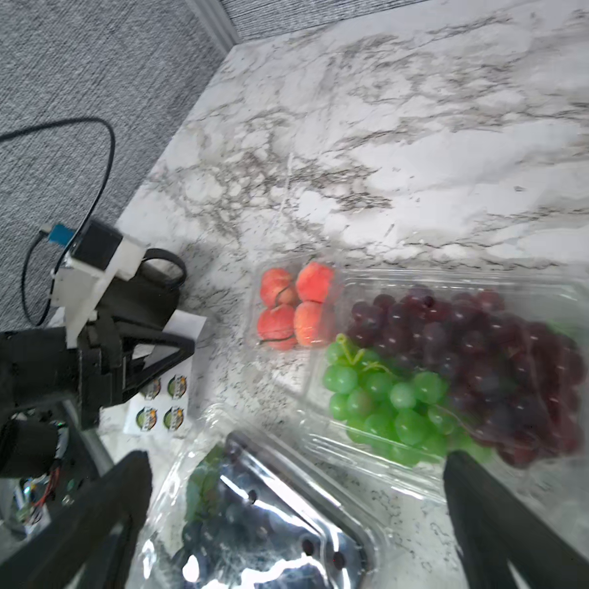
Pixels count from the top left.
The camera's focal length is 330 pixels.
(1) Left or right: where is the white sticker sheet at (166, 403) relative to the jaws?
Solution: left
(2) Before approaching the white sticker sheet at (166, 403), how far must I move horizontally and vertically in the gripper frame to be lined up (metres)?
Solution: left 0.163 meters and down 0.209 meters
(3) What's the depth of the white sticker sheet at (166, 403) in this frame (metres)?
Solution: 0.399 meters
